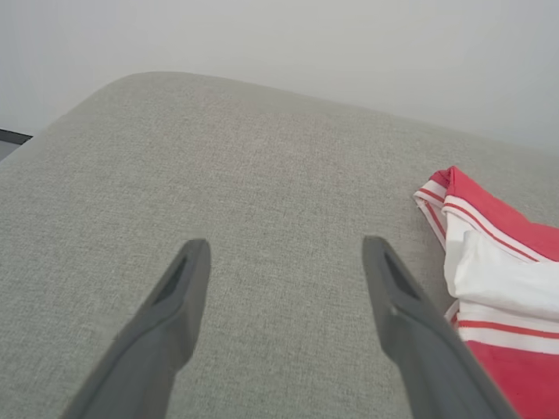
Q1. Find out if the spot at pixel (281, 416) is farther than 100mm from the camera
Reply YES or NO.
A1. YES

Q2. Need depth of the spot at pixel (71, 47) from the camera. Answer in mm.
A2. 752mm

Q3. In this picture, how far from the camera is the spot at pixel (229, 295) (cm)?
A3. 22.2cm

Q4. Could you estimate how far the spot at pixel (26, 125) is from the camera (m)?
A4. 0.908m

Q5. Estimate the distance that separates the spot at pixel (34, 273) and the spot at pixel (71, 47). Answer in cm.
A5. 69.3cm

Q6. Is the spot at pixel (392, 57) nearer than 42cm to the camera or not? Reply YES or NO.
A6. NO

